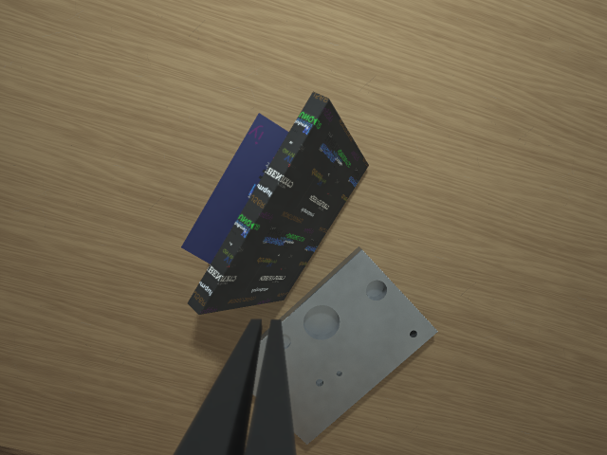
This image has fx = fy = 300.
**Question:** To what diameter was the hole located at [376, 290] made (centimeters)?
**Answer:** 2.2

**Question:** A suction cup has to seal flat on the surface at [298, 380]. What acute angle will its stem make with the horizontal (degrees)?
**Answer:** 90

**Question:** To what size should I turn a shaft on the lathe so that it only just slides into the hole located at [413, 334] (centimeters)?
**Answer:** 0.8

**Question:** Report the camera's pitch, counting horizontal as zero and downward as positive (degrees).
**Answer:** 82

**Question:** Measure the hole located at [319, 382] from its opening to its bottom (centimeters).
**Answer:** 0.5

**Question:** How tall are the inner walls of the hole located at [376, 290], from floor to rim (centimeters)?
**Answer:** 1.2

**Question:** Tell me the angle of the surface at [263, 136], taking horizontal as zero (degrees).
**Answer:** 0

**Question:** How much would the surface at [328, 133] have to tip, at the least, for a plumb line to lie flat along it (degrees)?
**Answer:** 30

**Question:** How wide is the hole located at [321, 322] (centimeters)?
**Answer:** 3.7

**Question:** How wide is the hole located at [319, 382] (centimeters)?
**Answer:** 0.8

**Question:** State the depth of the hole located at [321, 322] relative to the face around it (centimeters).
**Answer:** 1.1

